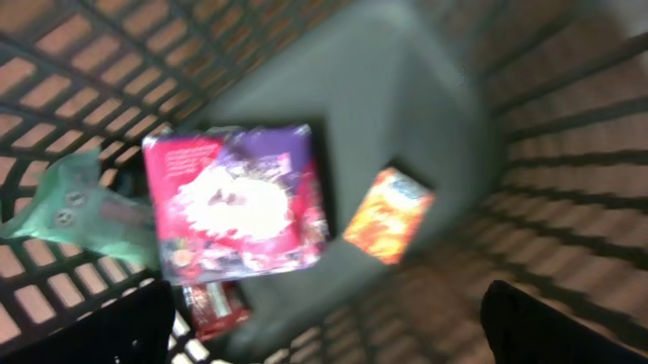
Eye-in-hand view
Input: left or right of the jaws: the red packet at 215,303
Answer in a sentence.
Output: For alignment with the red packet at 215,303, the direction of travel is left.
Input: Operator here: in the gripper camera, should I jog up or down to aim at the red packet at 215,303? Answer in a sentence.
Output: In the wrist camera image, pointing straight at the red packet at 215,303 requires the gripper to move down.
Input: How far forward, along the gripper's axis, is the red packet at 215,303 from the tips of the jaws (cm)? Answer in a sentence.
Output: In the gripper's forward direction, the gap from the tips to the red packet at 215,303 measures 15.3 cm.
